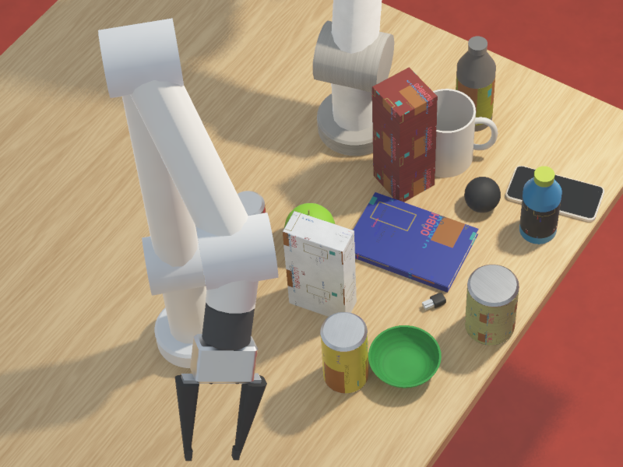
- Between pixel x=2, y=328 and pixel x=258, y=253, which is nearer the lens?
= pixel x=258, y=253
- For this image, determine the depth of the mug at x=461, y=140. Give it in meters. Digits only.
= 2.48
- Let me check the distance from the bottle at x=540, y=207 to the mug at x=461, y=140. Give it in meters. Digits only.
= 0.18
- How much distance separates the camera from the bottle at x=540, y=207 (meters)? Digits only.
= 2.38
- Is pixel x=512, y=57 nearer to the point the photo was taken from than pixel x=339, y=103? (yes/no)
= No
- So how far away from us is pixel x=332, y=286 in this picture (meters)? Digits only.
= 2.32
